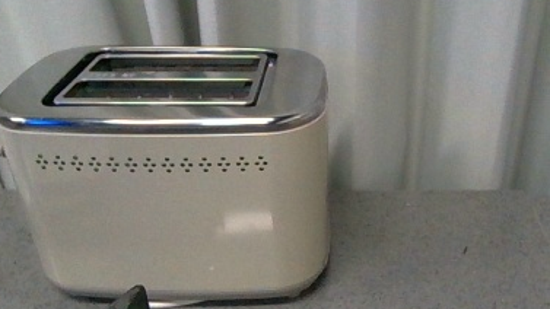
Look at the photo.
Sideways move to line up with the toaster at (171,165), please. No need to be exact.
Something like 12 centimetres left.
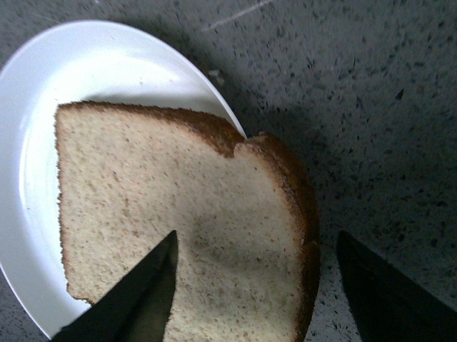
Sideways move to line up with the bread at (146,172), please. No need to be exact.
Something like 4 centimetres left.
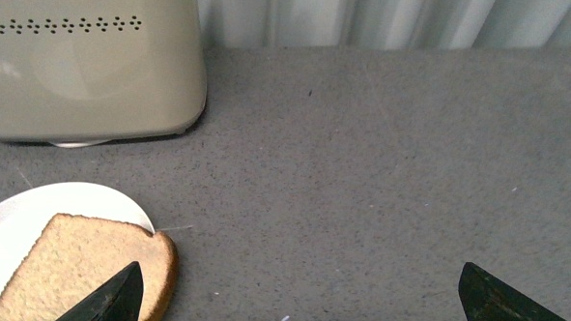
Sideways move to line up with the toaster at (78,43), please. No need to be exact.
Something like 16 centimetres left.
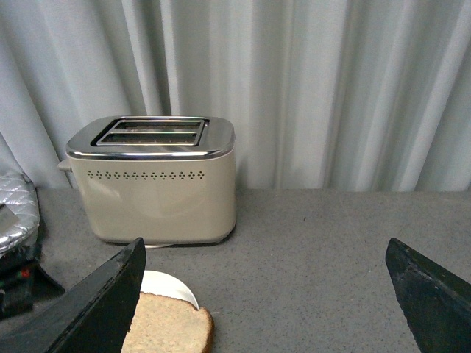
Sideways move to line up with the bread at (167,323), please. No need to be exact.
Something like 9 centimetres left.
